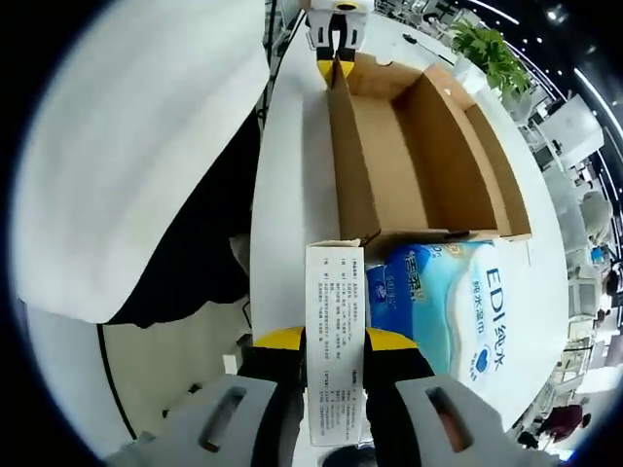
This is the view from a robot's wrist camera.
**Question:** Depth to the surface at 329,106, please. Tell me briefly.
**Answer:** Roughly 270 mm.

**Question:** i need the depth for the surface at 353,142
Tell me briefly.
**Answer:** Approximately 171 mm.

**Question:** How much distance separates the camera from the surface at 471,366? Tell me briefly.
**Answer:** Roughly 83 mm.

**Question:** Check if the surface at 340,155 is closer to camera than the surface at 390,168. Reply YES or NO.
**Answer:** YES

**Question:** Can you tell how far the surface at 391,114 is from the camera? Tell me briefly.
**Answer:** About 302 mm from the camera.

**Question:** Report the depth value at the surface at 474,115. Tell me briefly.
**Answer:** Looks like 288 mm.

